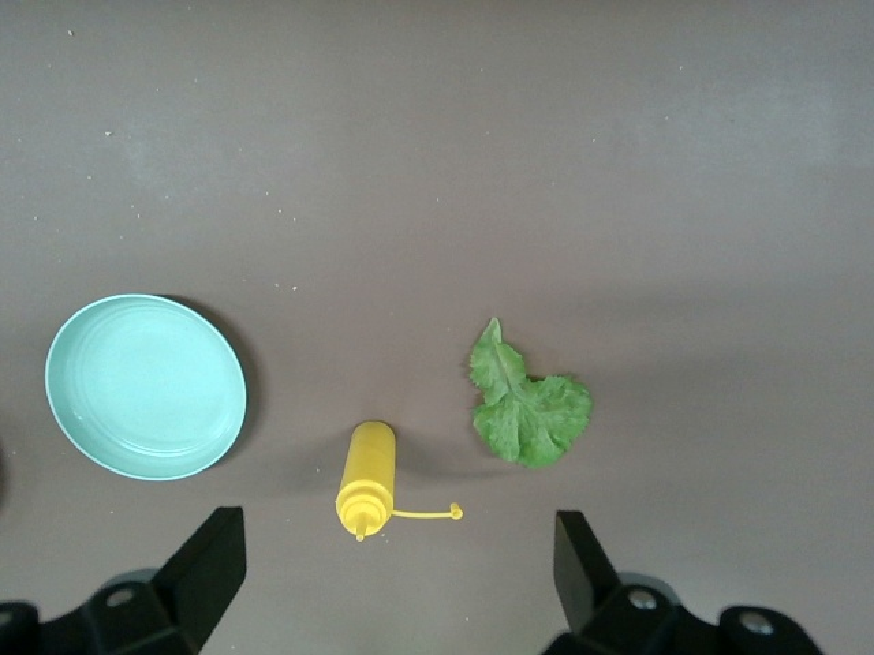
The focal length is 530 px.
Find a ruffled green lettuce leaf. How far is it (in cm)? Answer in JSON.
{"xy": [530, 411], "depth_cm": 55.6}
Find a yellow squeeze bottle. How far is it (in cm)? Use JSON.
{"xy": [369, 478], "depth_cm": 45.0}
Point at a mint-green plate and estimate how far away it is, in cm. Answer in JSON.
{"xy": [145, 388], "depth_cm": 55.1}
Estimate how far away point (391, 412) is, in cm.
56.7
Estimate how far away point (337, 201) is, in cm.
51.5
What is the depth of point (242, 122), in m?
0.496
